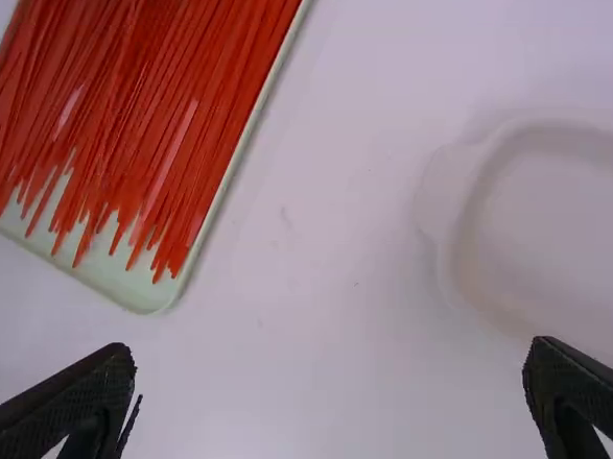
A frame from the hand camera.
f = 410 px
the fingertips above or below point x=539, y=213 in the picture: below
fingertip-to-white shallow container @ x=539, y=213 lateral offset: right by 5.5 inches
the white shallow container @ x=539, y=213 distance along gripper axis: 6.9 inches
